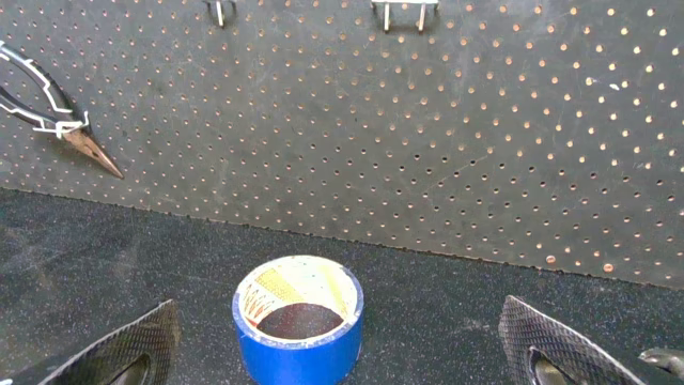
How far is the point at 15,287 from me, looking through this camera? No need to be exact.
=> Approx. 0.32 meters.
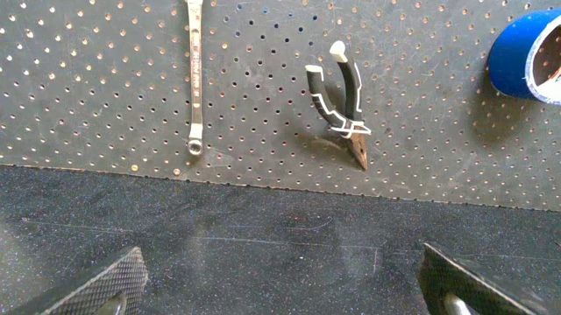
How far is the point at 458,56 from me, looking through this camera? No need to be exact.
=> Approx. 0.31 meters.
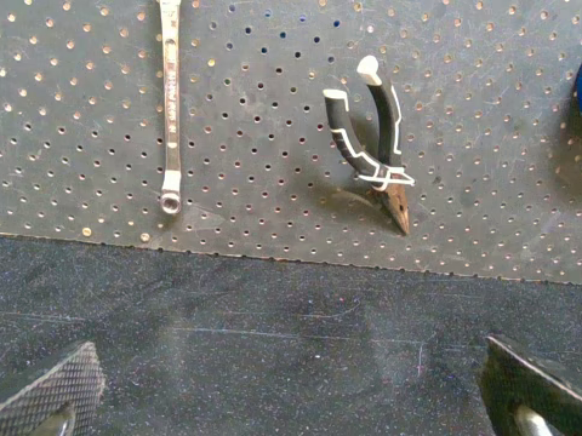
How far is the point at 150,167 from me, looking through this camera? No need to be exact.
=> Approx. 0.33 meters.
